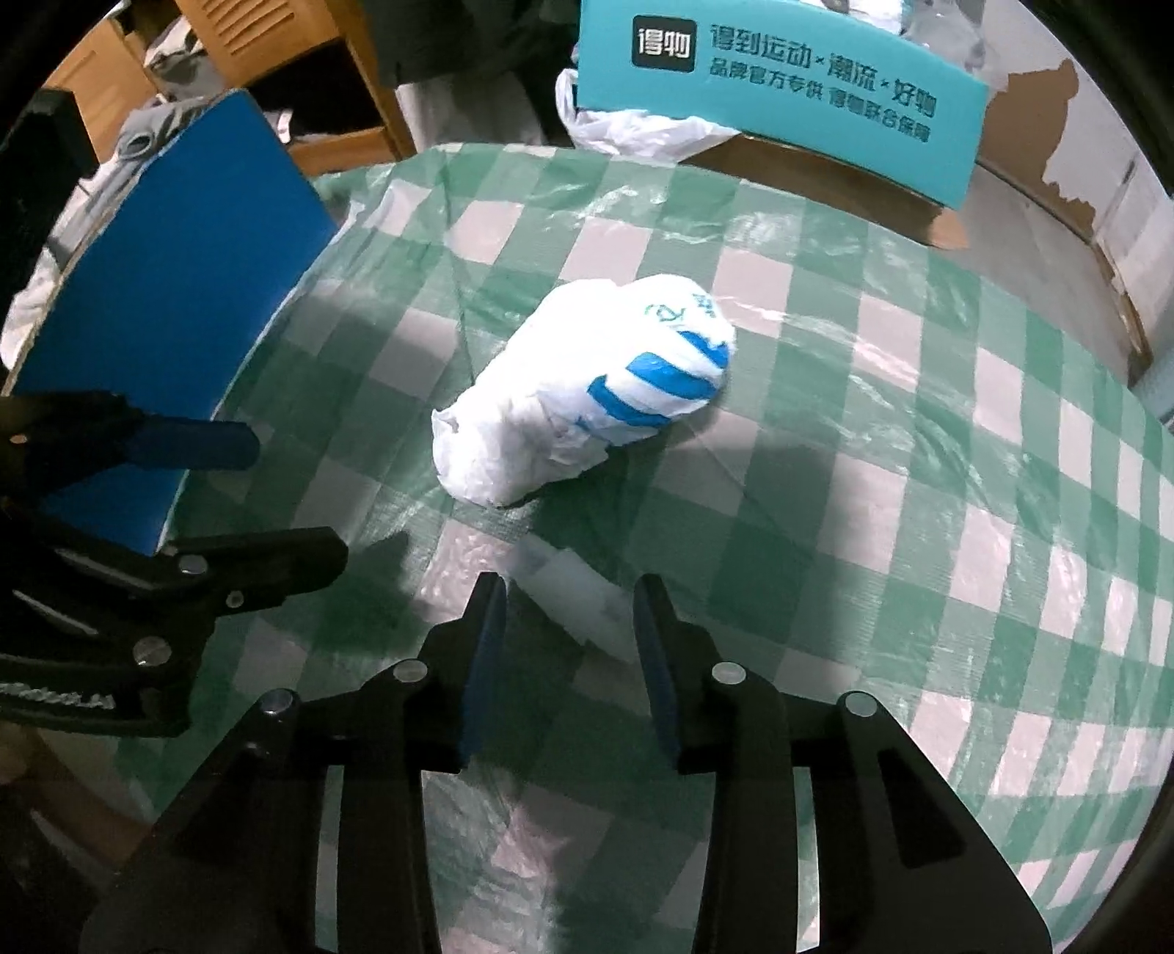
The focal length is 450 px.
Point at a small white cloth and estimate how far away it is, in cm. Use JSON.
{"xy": [609, 362], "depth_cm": 10.4}
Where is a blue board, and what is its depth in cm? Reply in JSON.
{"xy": [230, 266], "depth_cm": 15.5}
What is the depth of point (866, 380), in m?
0.137
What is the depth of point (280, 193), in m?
0.162
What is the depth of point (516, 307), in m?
0.167
